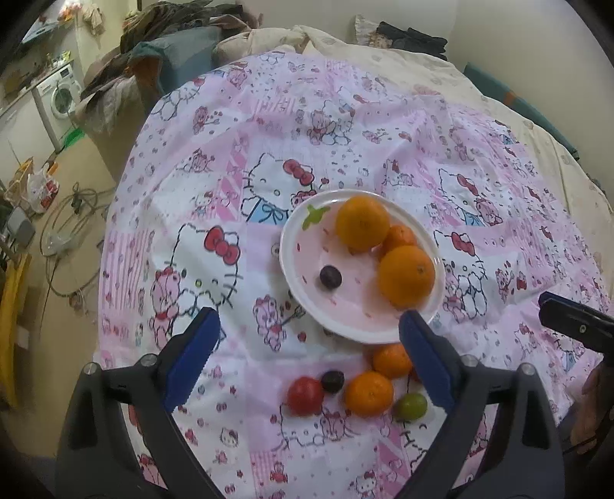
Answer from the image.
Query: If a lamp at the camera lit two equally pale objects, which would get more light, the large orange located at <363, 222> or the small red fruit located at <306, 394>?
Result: the small red fruit
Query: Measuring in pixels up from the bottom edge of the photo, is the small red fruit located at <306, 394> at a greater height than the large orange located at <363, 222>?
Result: no
